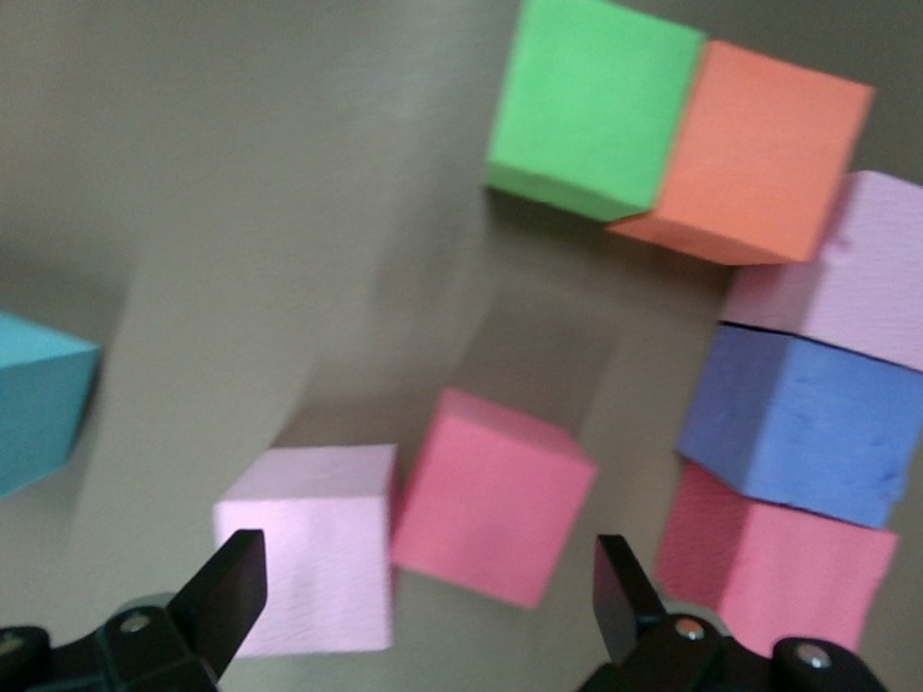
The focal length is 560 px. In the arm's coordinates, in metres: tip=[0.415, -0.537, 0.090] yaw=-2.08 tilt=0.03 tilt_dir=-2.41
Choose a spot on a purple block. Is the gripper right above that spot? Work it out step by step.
Purple block: pixel (319, 500)
Spot straight below the gripper: (434, 514)
Offset right in the picture ≈ -0.041 m
Offset up in the picture ≈ 0.007 m
Picture right, in the arm's axes = (cos(yaw), sin(yaw)) = (cos(-2.08), sin(-2.08)) = (-0.487, -0.873)
Picture up, in the arm's axes = (-sin(yaw), cos(yaw)) = (0.873, -0.487)
Move = offset right × picture right + offset up × picture up = -0.041 × (-0.487, -0.873) + 0.007 × (0.873, -0.487) = (0.026, 0.032) m
Goal = tip + move = (0.415, -0.537) + (0.026, 0.032) = (0.441, -0.505) m
Length of the move = √(0.026² + 0.032²) = 0.041 m
Lined up (within 0.02 m)? 0.041 ≥ 0.02, so no
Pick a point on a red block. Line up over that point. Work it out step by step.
Red block: pixel (780, 570)
Spot straight below the gripper: (434, 514)
Offset right in the picture ≈ 0.131 m
Offset up in the picture ≈ -0.029 m
Picture right, in the arm's axes = (cos(yaw), sin(yaw)) = (cos(-2.08), sin(-2.08)) = (-0.487, -0.873)
Picture up, in the arm's axes = (-sin(yaw), cos(yaw)) = (0.873, -0.487)
Move = offset right × picture right + offset up × picture up = 0.131 × (-0.487, -0.873) + (-0.029) × (0.873, -0.487) = (-0.089, -0.100) m
Goal = tip + move = (0.415, -0.537) + (-0.089, -0.100) = (0.326, -0.637) m
Length of the move = √((-0.089)² + (-0.100)²) = 0.134 m
Lined up to begin with (within 0.02 m)? 0.134 ≥ 0.02, so no
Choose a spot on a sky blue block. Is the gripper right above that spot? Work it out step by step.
Sky blue block: pixel (805, 424)
Spot straight below the gripper: (434, 514)
Offset right in the picture ≈ 0.138 m
Offset up in the picture ≈ 0.028 m
Picture right, in the arm's axes = (cos(yaw), sin(yaw)) = (cos(-2.08), sin(-2.08)) = (-0.487, -0.873)
Picture up, in the arm's axes = (-sin(yaw), cos(yaw)) = (0.873, -0.487)
Move = offset right × picture right + offset up × picture up = 0.138 × (-0.487, -0.873) + 0.028 × (0.873, -0.487) = (-0.043, -0.134) m
Goal = tip + move = (0.415, -0.537) + (-0.043, -0.134) = (0.372, -0.671) m
Length of the move = √((-0.043)² + (-0.134)²) = 0.141 m
Lined up (within 0.02 m)? 0.141 ≥ 0.02, so no
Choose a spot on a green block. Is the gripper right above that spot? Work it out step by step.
Green block: pixel (600, 72)
Spot straight below the gripper: (434, 514)
Offset right in the picture ≈ 0.059 m
Offset up in the picture ≈ 0.151 m
Picture right, in the arm's axes = (cos(yaw), sin(yaw)) = (cos(-2.08), sin(-2.08)) = (-0.487, -0.873)
Picture up, in the arm's axes = (-sin(yaw), cos(yaw)) = (0.873, -0.487)
Move = offset right × picture right + offset up × picture up = 0.059 × (-0.487, -0.873) + 0.151 × (0.873, -0.487) = (0.103, -0.125) m
Goal = tip + move = (0.415, -0.537) + (0.103, -0.125) = (0.518, -0.662) m
Length of the move = √(0.103² + (-0.125)²) = 0.162 m
Lined up (within 0.02 m)? 0.162 ≥ 0.02, so no
